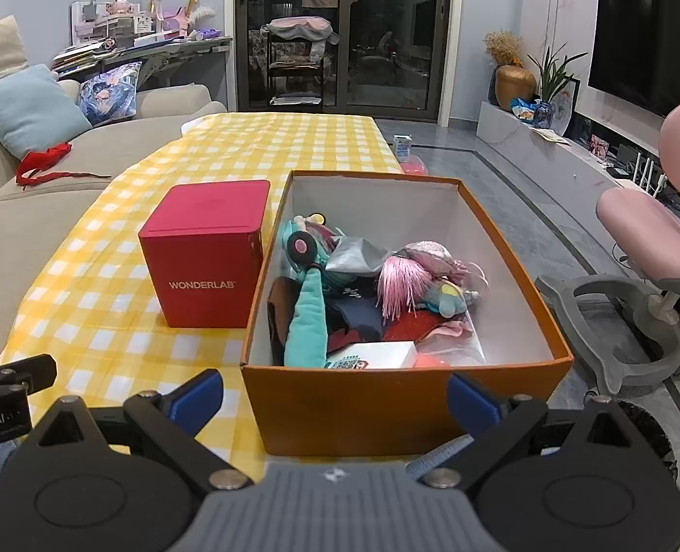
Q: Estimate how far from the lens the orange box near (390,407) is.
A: 0.21 metres
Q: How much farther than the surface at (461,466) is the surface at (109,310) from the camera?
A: 0.30 metres
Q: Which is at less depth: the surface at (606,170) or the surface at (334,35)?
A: the surface at (606,170)
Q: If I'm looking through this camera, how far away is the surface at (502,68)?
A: 2.05 metres
